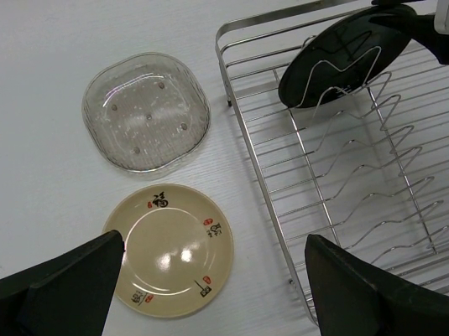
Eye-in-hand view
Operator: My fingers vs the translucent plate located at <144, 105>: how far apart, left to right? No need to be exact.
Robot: left 95 mm
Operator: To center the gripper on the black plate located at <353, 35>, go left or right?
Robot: right
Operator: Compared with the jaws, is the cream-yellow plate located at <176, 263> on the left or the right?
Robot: left
